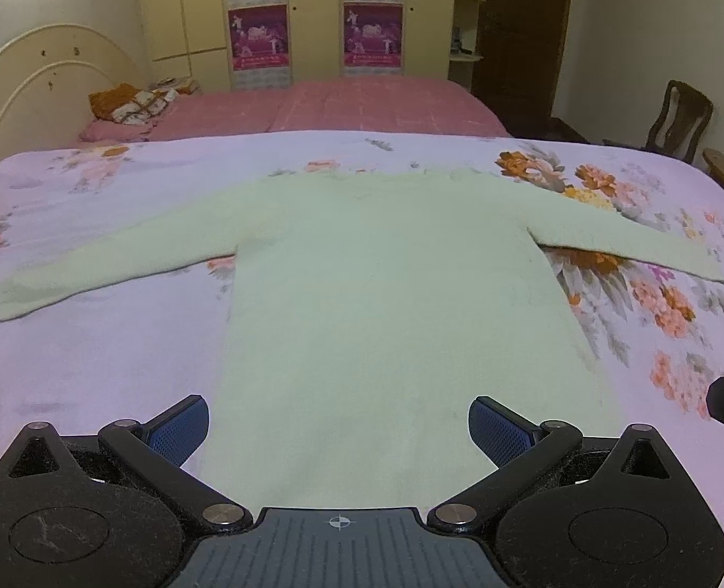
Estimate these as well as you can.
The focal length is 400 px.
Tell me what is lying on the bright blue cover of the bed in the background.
That cover is pink, not blue; pillows or folded cloths.
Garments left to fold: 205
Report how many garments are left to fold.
There are 205 garments left to fold.
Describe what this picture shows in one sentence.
A pale long-sleeved top lies spread out on a bed with a floral cover, seen above a two-fingered gripper, with a second bed covered in pink, cupboards and a wooden chair behind it.
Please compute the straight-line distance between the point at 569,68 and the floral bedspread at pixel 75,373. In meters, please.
3.9 meters.
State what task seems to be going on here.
The gripper seems to be about to fold or handle the garment laid out flat.
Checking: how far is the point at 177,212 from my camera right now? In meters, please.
0.5 meters.
